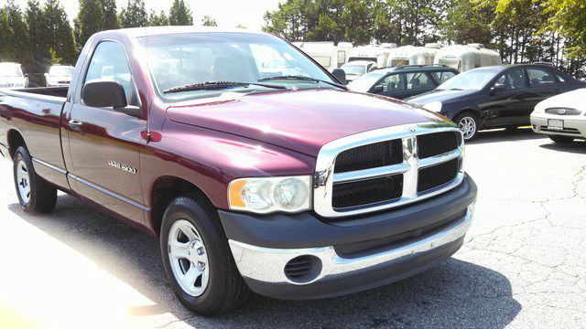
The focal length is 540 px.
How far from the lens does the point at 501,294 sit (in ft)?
11.8

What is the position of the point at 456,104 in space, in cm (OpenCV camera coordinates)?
(332, -122, 1095)

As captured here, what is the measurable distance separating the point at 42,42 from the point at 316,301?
44.9m

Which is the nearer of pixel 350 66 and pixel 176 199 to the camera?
pixel 176 199

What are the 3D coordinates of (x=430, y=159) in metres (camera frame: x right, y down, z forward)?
(0.83, -0.03, 3.26)

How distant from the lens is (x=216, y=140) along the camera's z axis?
312 centimetres

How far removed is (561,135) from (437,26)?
5442 cm

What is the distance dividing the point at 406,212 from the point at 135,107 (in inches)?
77.5

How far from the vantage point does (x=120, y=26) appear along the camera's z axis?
1940 inches

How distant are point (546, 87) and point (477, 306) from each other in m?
9.81

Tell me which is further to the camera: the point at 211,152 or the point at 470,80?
the point at 470,80

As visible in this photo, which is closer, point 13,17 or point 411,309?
point 411,309

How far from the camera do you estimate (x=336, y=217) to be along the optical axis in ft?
9.37

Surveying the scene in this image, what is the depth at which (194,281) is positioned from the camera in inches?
132

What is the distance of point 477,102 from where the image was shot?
1109 centimetres

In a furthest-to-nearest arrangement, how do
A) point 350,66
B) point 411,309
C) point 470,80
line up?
point 350,66, point 470,80, point 411,309

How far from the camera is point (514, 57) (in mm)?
42219

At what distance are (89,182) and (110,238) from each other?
824mm

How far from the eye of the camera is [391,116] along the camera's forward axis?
129 inches

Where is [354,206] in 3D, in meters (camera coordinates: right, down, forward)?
(0.34, 0.23, 2.95)

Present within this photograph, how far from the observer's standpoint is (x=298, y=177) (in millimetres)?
2787

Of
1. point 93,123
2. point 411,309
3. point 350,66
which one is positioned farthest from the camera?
point 350,66

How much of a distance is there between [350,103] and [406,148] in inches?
23.7
